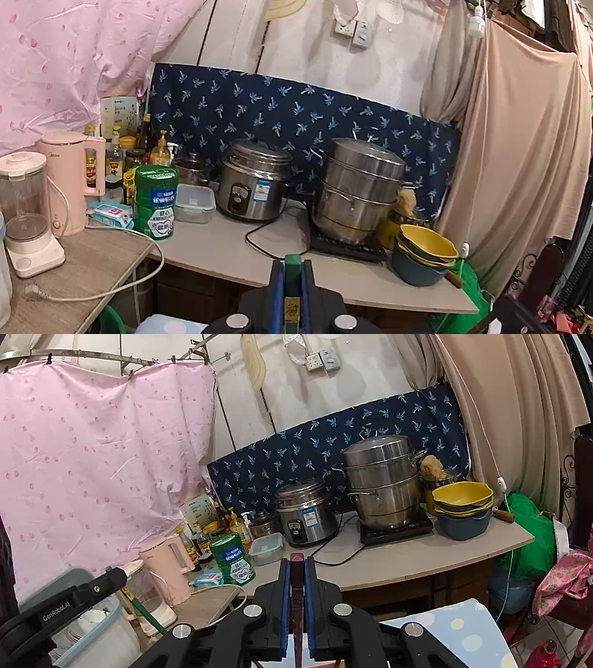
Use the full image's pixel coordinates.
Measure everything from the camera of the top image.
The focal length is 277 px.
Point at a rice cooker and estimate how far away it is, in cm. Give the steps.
Pixel: (251, 181)
Opposite edges: (221, 175), (283, 187)
Span in pixels = sqrt((283 - 221)^2 + (187 - 175)^2) = 63 px
Real span ≈ 22.0 cm
Depth = focal length * real span / span in pixels = 277 * 22.0 / 63 = 96.7 cm
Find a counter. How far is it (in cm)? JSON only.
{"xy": [220, 249], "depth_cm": 77.1}
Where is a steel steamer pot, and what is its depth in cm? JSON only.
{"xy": [360, 190], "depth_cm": 84.2}
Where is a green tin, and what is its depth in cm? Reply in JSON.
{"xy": [154, 201], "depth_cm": 66.4}
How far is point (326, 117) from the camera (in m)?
1.122
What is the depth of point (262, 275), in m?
0.709
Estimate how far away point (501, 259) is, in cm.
110.9
